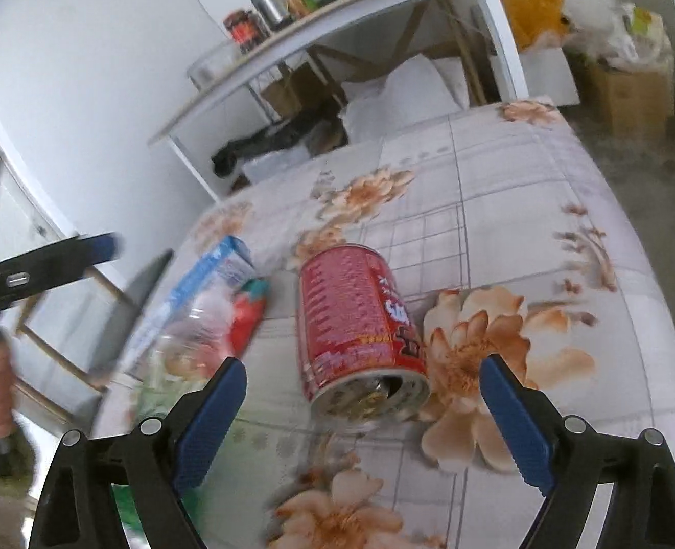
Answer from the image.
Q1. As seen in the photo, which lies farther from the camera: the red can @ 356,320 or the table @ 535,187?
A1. Probably the table.

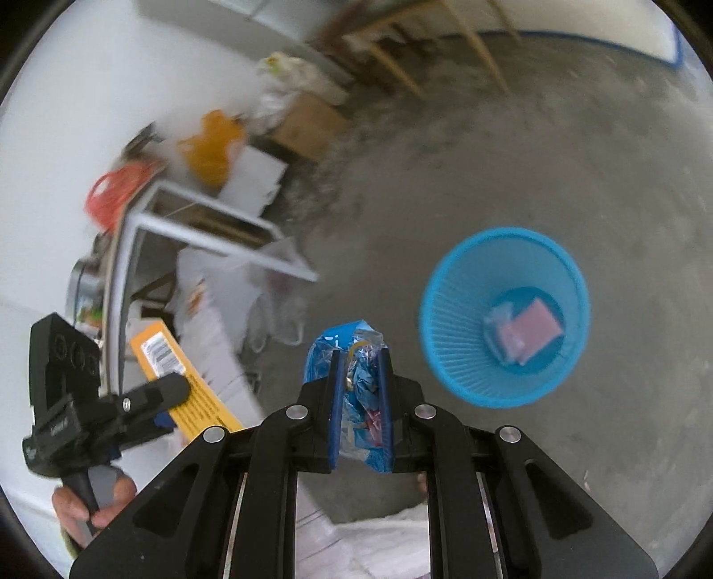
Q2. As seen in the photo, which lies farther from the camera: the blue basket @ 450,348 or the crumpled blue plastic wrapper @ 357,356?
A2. Probably the blue basket.

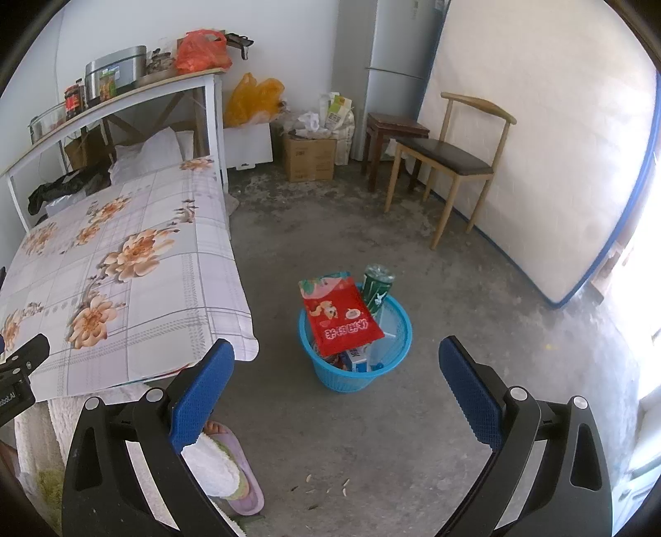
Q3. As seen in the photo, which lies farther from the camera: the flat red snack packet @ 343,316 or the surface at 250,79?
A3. Probably the surface at 250,79.

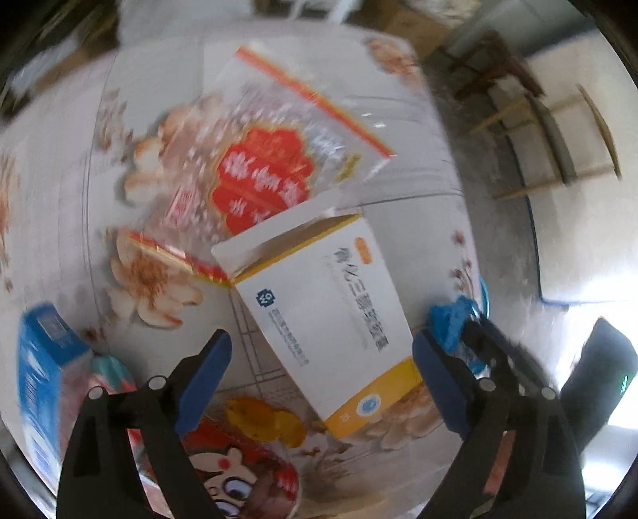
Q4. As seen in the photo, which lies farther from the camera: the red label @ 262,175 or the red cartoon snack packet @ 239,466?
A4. Probably the red label.

